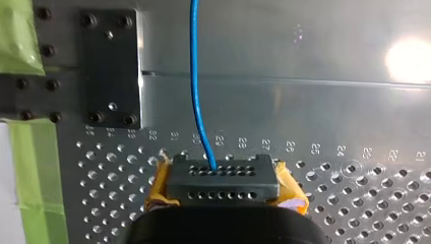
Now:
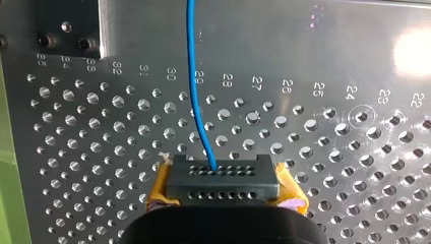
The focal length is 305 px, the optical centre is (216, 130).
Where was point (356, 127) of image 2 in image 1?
[347, 177]
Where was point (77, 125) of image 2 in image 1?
[118, 180]
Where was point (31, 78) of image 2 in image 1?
[79, 144]
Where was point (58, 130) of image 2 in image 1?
[101, 185]
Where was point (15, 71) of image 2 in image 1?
[67, 139]
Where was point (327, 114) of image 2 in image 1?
[323, 167]
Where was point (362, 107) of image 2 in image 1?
[351, 161]
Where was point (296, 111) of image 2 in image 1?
[298, 165]
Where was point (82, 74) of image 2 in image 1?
[124, 140]
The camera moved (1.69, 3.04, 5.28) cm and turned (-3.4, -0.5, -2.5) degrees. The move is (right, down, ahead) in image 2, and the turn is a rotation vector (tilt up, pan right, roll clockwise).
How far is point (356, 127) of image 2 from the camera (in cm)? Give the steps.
In image 1: (347, 177)
Lens distortion: small
With the camera's turn undone = (347, 177) rotated by (3.4, 0.5, 2.5) degrees = (347, 164)
Disparity in y = 164 − 127 = 37 px
Pixels from centre = 164 − 130 = 34 px
Depth = (focal length × move down − pixels from centre × move ahead) ÷ disparity = (305 × 3.04 − 34 × 5.28) ÷ 37 = (927.2 − 179.52) ÷ 37 = 747.68 ÷ 37 = 20.2 cm
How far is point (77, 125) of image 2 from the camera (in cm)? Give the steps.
In image 1: (118, 180)
Lens distortion: small
With the camera's turn undone = (118, 180) rotated by (3.4, 0.5, 2.5) degrees = (120, 157)
Disparity in x = 120 − 77 = 43 px
Pixels from centre = 120 − 216 = -96 px
Depth = (focal length × move right − pixels from centre × move ahead) ÷ disparity = (305 × 1.69 − (-96) × 5.28) ÷ 43 = (515.45 − (-506.88)) ÷ 43 = 1022.33 ÷ 43 = 23.8 cm
